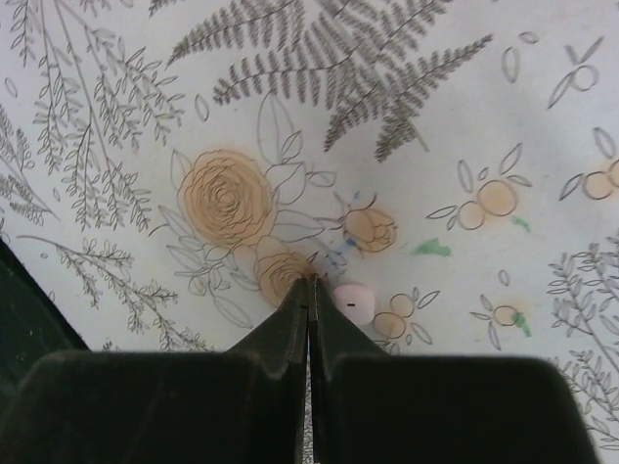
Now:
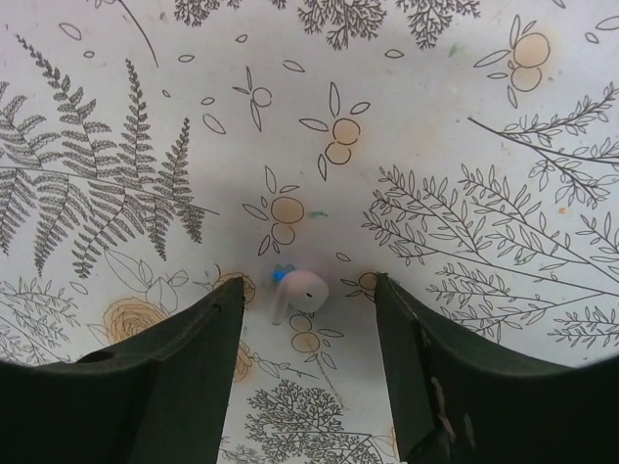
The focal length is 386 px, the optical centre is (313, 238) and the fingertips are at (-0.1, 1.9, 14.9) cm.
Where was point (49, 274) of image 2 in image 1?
[180, 70]
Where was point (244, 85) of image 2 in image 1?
[579, 54]
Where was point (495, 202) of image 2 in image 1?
out of view
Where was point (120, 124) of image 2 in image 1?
out of view
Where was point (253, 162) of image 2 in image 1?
[512, 130]
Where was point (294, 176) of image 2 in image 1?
[536, 174]
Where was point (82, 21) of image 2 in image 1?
out of view
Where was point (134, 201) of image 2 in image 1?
[352, 70]
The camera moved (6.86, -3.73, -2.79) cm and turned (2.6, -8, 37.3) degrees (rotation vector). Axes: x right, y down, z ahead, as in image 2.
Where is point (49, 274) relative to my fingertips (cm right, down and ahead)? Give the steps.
In image 1: (180, 70)
Lens distortion: small
Corrected for the turn = (180, 70) rotated by (-2.6, 8, -37.3) degrees = (172, 188)
Shift in x = 172 - 49 = 123 px
Pixels from centre = 172 - 313 = -141 px
Depth = (focal length * move right - pixels from centre * move ahead) / shift = (386 * 6.86 - (-141) * (-2.79)) / 123 = (2647.96 - 393.39) / 123 = 2254.57 / 123 = 18.3 cm
Right of the camera ~ -12.7 cm
Down from the camera ~ 1.8 cm
From the fingertips = (right, down, depth) - fingertips = (-12.7, 1.8, 18.3) - (-0.1, 1.9, 14.9) = (-12.6, -0.1, 3.4) cm
Would closing now pinch that exact spot? no
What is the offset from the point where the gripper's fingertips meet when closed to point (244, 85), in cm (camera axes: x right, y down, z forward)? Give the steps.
In image 1: (579, 54)
Lens distortion: small
Corrected for the turn = (579, 54) rotated by (-2.6, 8, -37.3) degrees = (475, -86)
Shift in x = 475 - 244 = 231 px
Pixels from centre = 475 - 313 = 162 px
Depth = (focal length * move right - pixels from centre * move ahead) / shift = (386 * 6.86 - 162 * (-2.79)) / 231 = (2647.96 - (-451.98)) / 231 = 3099.94 / 231 = 13.4 cm
Right of the camera = (x - centre x) * depth / focal length = (244 - 313) * 13.4 / 386 = -2.4 cm
Down from the camera = (y - centre y) * depth / focal length = (85 - 238) * 13.4 / 386 = -5.3 cm
From the fingertips = (right, down, depth) - fingertips = (-2.4, -5.3, 13.4) - (-0.1, 1.9, 14.9) = (-2.3, -7.2, -1.5) cm
Would closing now pinch that exact spot? no
